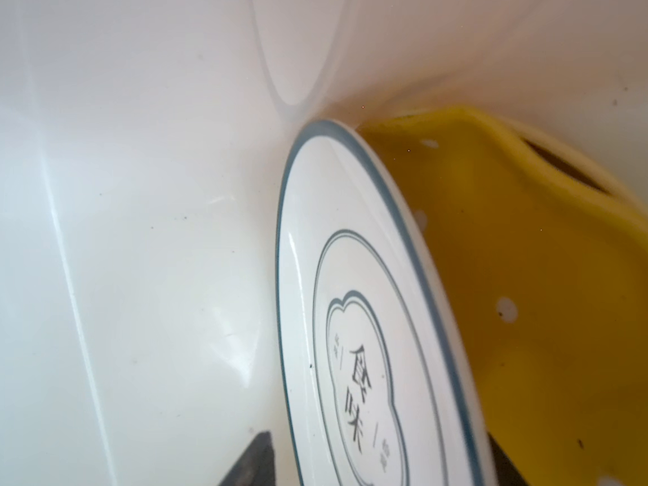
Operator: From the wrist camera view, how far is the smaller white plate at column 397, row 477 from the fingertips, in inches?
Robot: 0.7 in
